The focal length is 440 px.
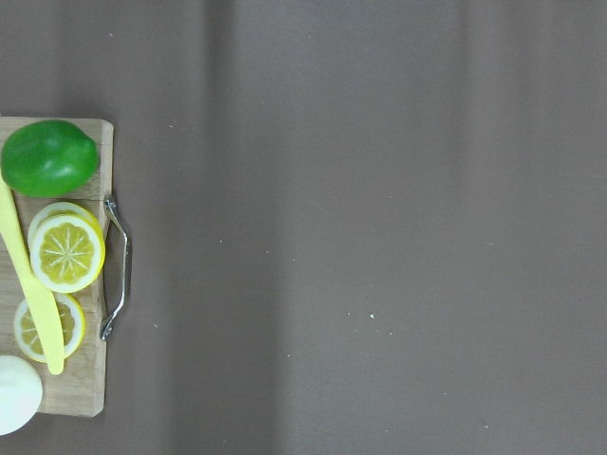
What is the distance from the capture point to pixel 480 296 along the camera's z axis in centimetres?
34.2

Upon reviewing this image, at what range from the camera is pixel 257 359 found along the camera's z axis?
0.355 meters

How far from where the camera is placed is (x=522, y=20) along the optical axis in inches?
13.34

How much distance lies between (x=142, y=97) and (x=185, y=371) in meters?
0.228

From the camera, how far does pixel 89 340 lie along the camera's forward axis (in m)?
0.348

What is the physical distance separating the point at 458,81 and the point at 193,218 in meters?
0.236

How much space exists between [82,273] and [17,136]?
0.351ft

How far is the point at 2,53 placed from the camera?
369mm

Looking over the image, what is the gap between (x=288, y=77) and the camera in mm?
352

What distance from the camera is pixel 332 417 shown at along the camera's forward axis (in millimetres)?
351

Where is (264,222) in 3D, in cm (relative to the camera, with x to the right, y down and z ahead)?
(-3.3, -0.3, 35.4)

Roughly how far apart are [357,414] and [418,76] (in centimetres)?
27.3

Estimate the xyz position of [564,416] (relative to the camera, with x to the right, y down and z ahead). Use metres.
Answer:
(0.201, 0.148, 0.338)

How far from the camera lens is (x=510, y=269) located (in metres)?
0.340

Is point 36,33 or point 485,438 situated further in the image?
point 36,33

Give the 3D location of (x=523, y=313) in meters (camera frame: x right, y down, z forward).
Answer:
(0.169, 0.068, 0.340)

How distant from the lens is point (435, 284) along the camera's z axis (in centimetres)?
34.5

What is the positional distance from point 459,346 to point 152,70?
332 millimetres

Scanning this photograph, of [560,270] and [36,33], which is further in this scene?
[36,33]

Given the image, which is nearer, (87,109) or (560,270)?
(560,270)
